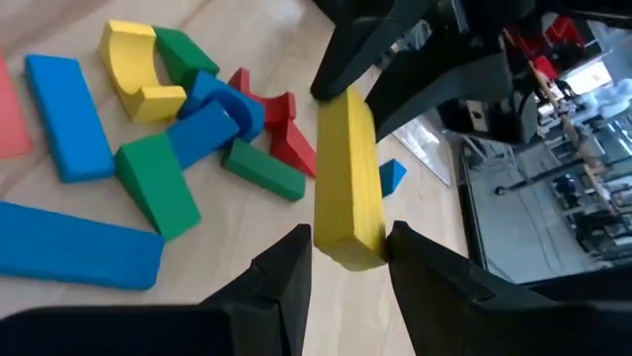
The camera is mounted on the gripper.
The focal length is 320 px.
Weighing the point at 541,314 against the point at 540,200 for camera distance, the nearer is the point at 541,314.
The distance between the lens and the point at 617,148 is 10.5 ft.
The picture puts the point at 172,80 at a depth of 0.8 ft.
